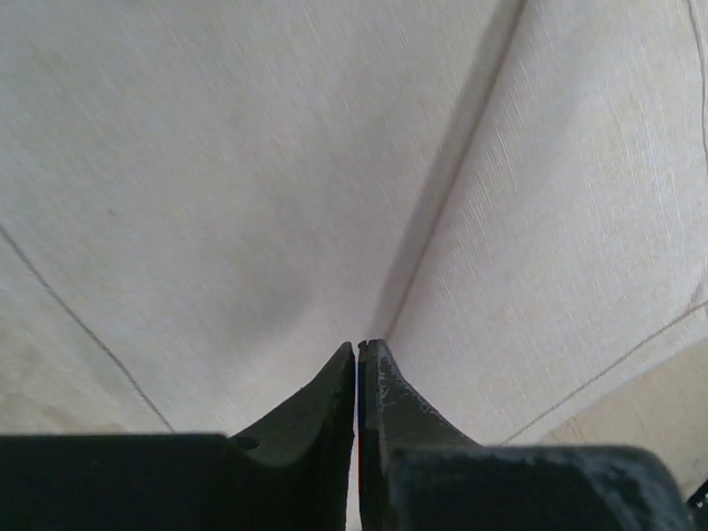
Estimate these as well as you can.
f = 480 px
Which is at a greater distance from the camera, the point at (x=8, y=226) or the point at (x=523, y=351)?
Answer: The point at (x=523, y=351).
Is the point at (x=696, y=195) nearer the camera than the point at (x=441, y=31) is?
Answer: No.
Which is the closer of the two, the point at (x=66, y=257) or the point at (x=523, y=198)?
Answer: The point at (x=66, y=257).
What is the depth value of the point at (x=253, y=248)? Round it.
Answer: 7 inches.
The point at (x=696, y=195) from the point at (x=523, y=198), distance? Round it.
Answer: 4 inches.
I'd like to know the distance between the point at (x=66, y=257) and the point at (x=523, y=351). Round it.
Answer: 7 inches.
